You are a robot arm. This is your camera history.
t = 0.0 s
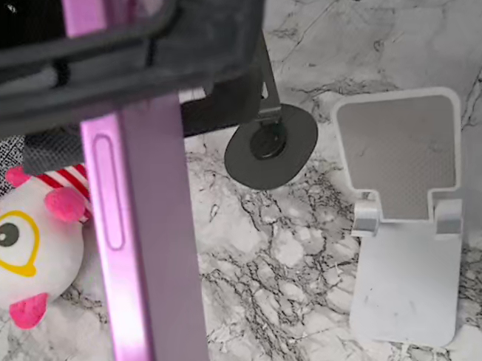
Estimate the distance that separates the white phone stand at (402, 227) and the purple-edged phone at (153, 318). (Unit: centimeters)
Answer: 30.0 cm
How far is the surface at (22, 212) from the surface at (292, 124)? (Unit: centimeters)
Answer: 24.6 cm
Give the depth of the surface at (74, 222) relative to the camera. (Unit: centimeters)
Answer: 43.7 cm
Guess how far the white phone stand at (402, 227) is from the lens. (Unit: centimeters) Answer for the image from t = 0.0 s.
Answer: 35.4 cm
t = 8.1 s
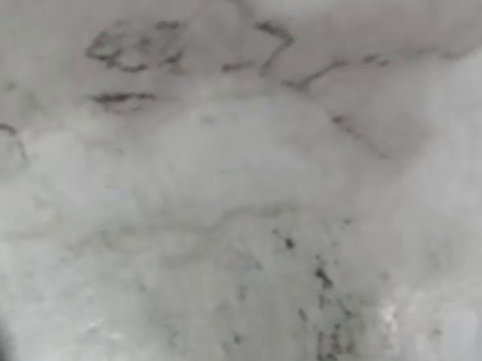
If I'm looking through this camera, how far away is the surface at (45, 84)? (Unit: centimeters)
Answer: 7.3 cm
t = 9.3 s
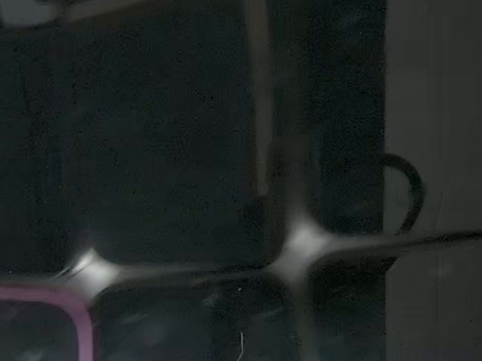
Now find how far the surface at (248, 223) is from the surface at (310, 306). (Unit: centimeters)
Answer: 3.2 cm
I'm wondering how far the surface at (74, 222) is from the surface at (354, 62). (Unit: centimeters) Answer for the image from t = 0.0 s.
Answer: 28.2 cm
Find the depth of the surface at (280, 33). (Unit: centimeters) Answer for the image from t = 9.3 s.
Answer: 15.7 cm
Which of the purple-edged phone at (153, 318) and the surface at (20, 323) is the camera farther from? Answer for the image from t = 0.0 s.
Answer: the surface at (20, 323)
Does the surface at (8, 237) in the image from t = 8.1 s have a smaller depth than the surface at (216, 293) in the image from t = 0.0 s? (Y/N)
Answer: Y
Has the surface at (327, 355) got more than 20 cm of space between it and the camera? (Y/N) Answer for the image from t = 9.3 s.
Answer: N
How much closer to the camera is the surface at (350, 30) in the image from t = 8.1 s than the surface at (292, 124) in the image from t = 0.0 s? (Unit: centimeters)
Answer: 37.9 cm
